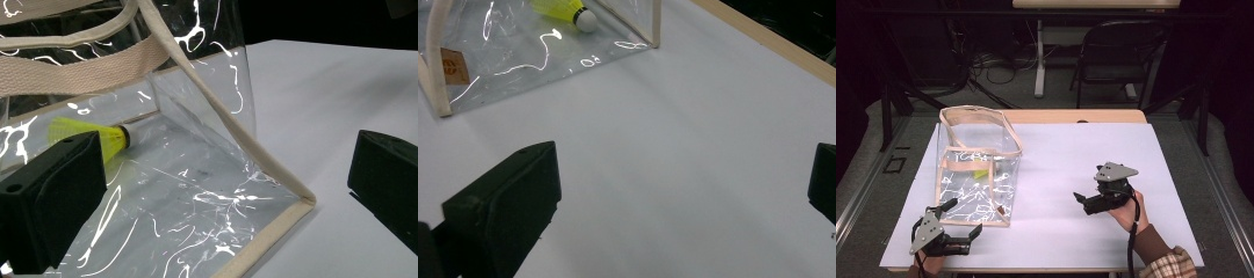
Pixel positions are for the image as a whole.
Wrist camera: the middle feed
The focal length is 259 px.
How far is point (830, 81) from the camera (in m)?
0.39
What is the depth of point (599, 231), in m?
0.19
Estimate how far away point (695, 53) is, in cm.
34.4
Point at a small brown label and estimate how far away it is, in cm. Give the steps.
Position in the image: (451, 66)
Endpoints: (452, 49), (458, 84)
Size in the image = sqrt((458 - 452)^2 + (84 - 49)^2) = 36 px
Physical size ≈ 3.0 cm
Distance from the camera = focal length * physical size / size in the image = 259 * 3.0 / 36 = 21.6 cm
